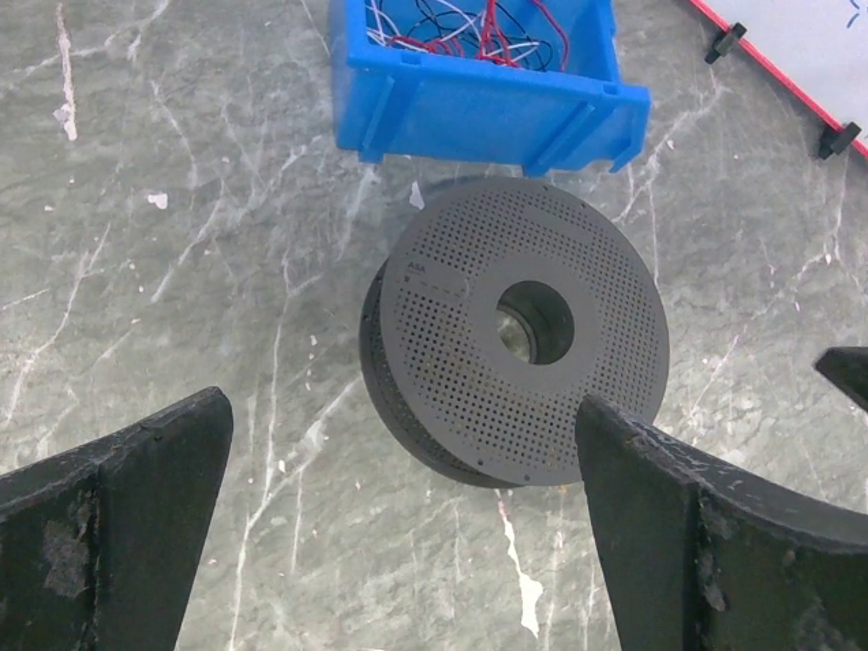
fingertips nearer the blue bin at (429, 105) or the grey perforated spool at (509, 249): grey perforated spool
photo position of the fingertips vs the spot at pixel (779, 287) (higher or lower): lower
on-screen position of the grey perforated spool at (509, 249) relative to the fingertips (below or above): above
